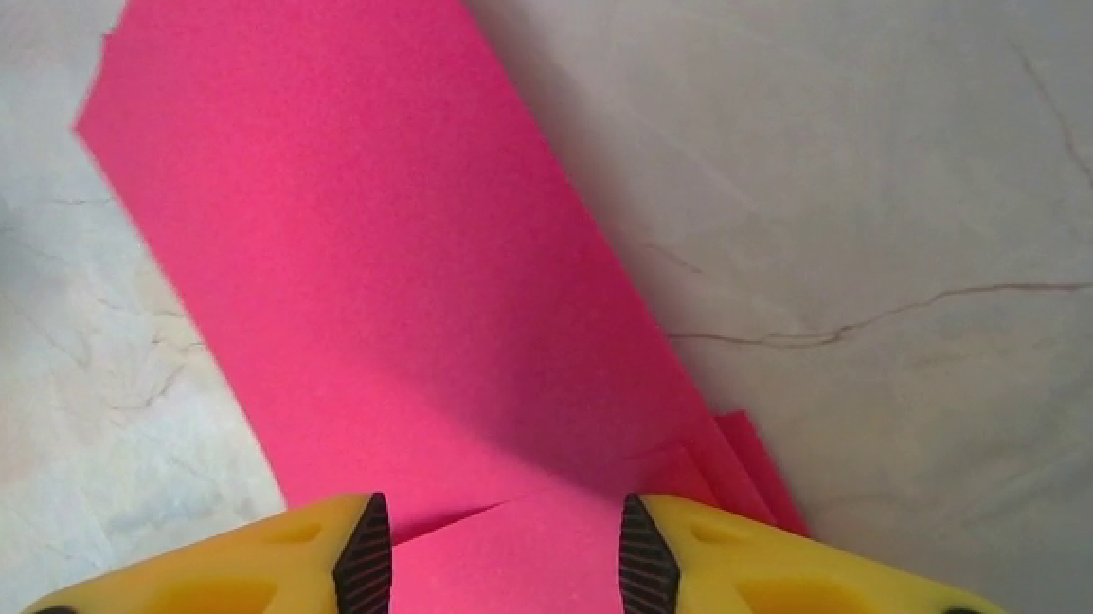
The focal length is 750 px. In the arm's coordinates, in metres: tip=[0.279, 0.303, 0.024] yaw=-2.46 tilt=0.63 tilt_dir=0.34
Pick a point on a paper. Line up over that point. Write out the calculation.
Paper: pixel (391, 232)
Spot straight below the gripper: (551, 492)
Error right in the image ≈ -0.026 m
Error up in the image ≈ 0.033 m
Image right, in the arm's axes = (cos(yaw), sin(yaw)) = (cos(-2.46), sin(-2.46)) = (-0.777, -0.630)
Image up, in the arm's axes = (-sin(yaw), cos(yaw)) = (0.630, -0.777)
Move = error right * image right + error up * image up = -0.026 * (-0.777, -0.630) + 0.033 * (0.630, -0.777) = (0.041, -0.009) m
Target = tip + move = (0.279, 0.303) + (0.041, -0.009) = (0.320, 0.294) m
Distance to move = sqrt(0.041^2 + (-0.009)^2) = 0.042 m
Lined up before the move (within 0.02 m)? 0.042 >= 0.02, so no
